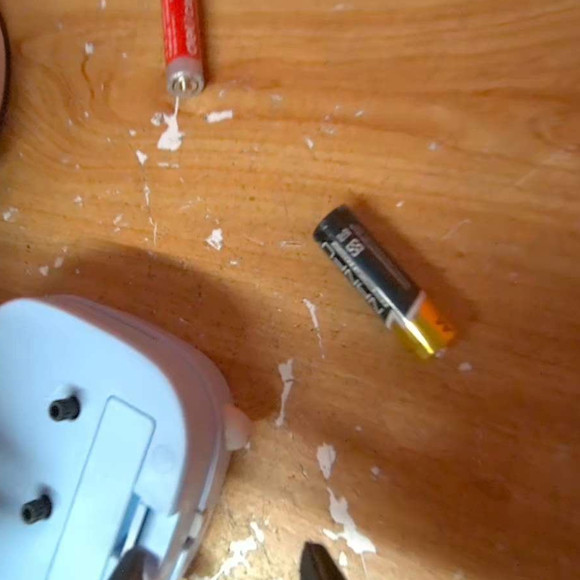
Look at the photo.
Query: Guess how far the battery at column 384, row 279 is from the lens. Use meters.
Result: 0.124
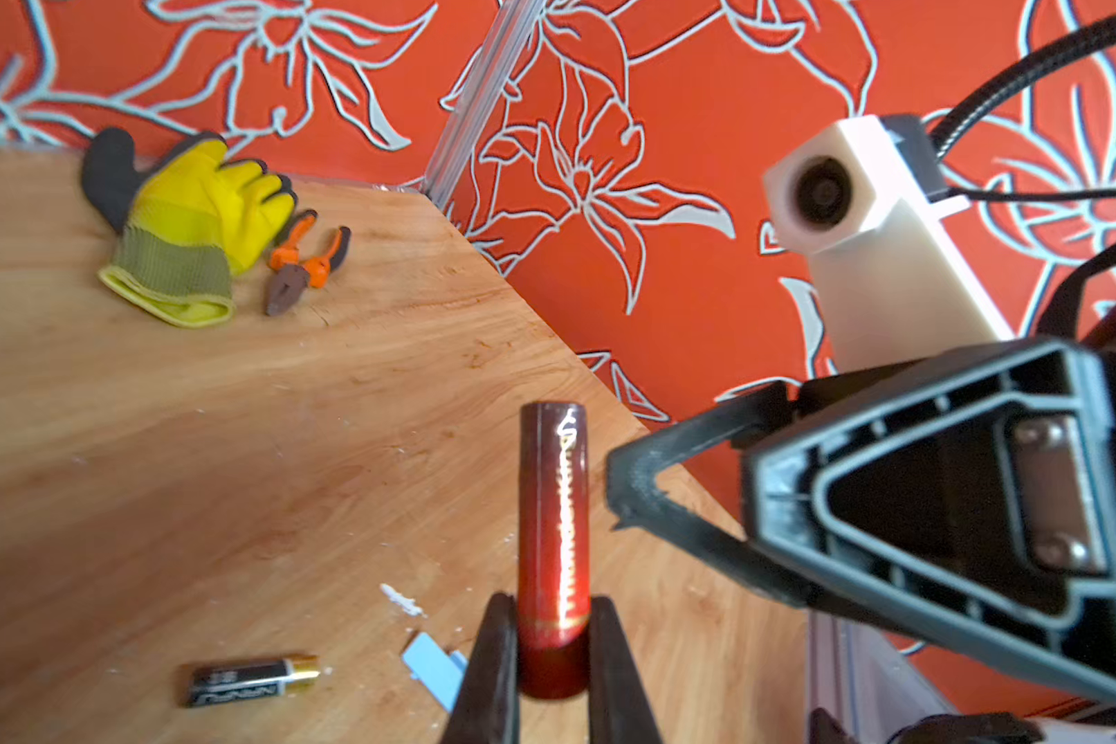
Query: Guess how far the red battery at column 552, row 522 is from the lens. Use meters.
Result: 0.084
